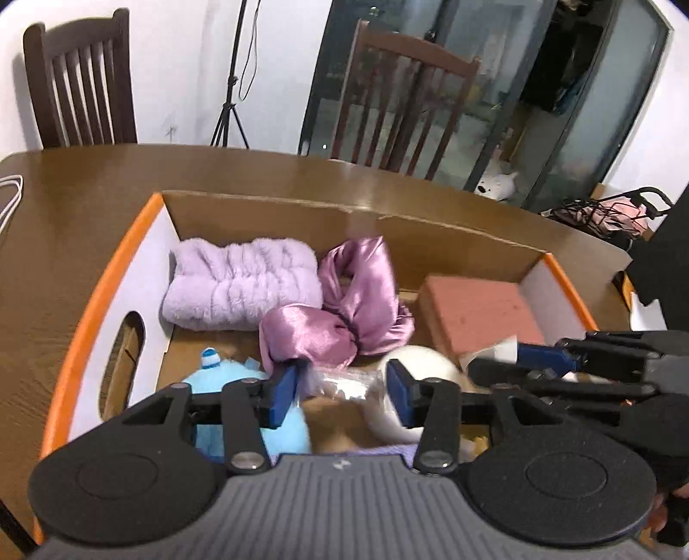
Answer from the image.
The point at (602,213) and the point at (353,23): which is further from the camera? The point at (602,213)
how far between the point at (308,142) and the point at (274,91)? 0.41m
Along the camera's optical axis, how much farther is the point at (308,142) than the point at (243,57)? 0.54m
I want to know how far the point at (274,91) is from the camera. 1.41m
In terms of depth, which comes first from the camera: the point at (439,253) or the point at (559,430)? The point at (559,430)
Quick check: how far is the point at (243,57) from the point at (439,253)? 1.57m
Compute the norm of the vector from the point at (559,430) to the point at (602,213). 2.19m
